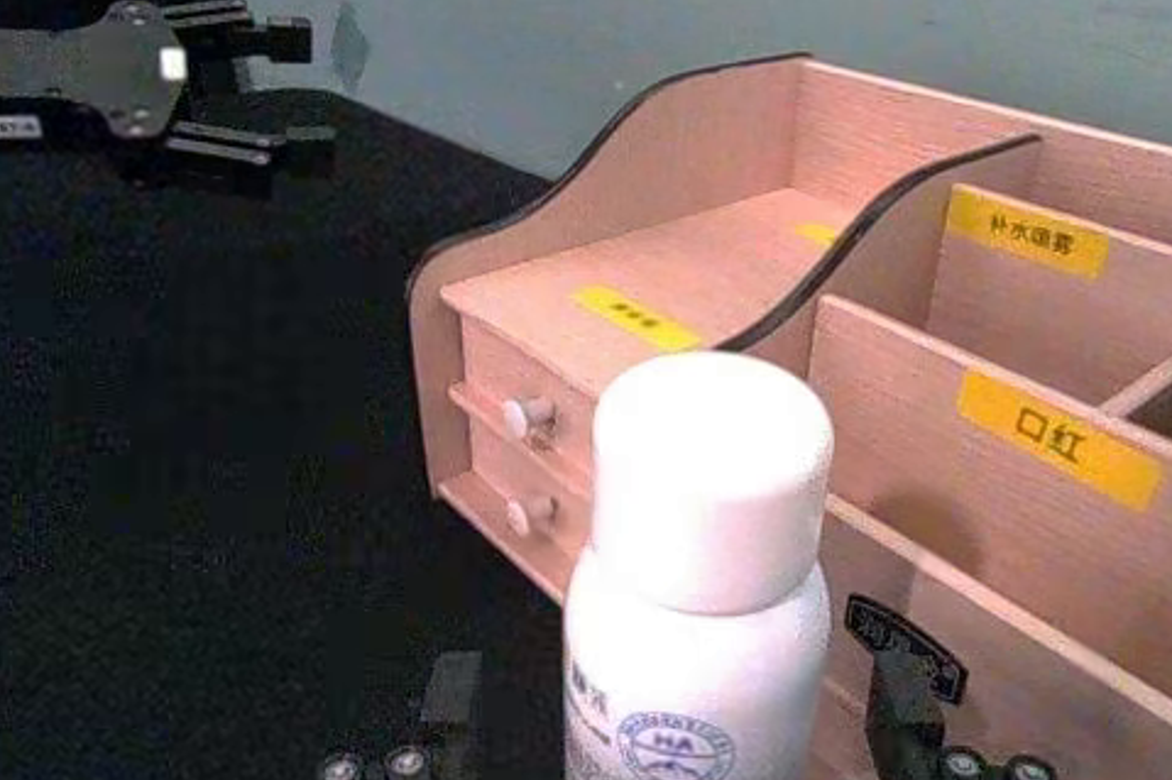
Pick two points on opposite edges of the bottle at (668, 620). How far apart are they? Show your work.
Physical span ≈ 4.1 cm
Opposite edges: (566, 619), (828, 623)
Apparent span = sqrt((828 - 566)^2 + (623 - 619)^2) = 262 px
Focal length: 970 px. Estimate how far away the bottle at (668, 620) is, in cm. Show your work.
Distance = focal length * physical span / apparent span = 970 * 4.1 / 262 = 15.2 cm
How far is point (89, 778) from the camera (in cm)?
24.8
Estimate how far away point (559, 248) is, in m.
0.34
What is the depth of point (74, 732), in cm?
26.0
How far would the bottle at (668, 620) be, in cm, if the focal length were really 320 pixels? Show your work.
Distance = focal length * physical span / apparent span = 320 * 4.1 / 262 = 5.0 cm
